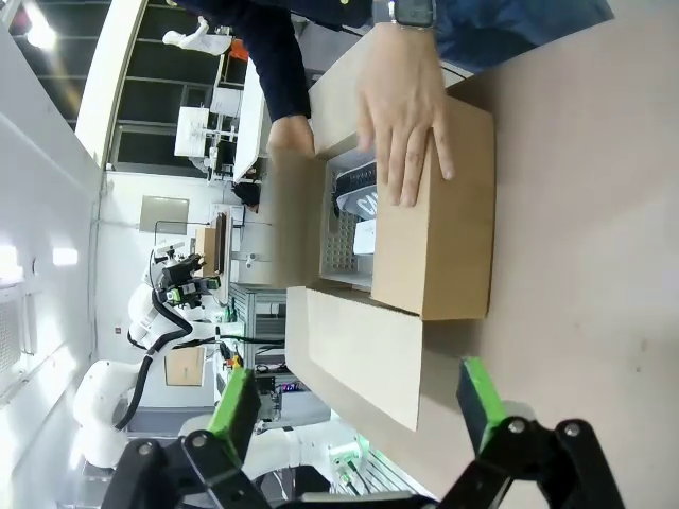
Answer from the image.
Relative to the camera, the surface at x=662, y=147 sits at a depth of 0.232 meters.
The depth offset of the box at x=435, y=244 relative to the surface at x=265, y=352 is -2.300 meters.
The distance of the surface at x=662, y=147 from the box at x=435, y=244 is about 0.244 meters.
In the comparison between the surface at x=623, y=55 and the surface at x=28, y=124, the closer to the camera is the surface at x=623, y=55.
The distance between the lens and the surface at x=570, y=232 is 0.329 meters.
